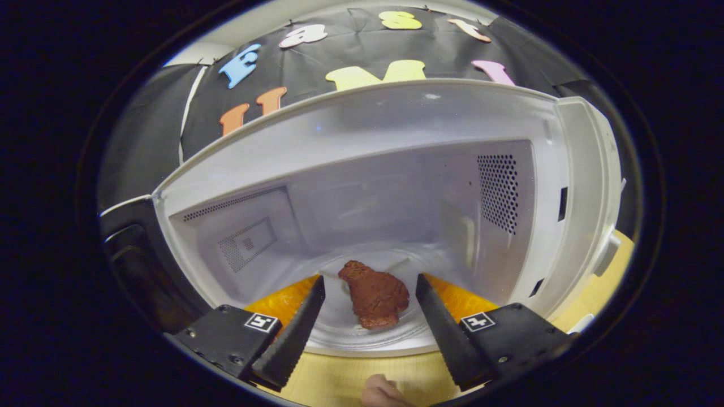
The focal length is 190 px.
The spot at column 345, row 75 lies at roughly forty-four centimetres from the camera.
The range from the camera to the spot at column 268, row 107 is forty-six centimetres.
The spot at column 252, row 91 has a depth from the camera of forty-five centimetres.
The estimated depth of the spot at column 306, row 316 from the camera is nine centimetres.
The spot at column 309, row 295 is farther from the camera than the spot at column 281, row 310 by three centimetres.
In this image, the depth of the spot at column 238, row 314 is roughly seven centimetres.
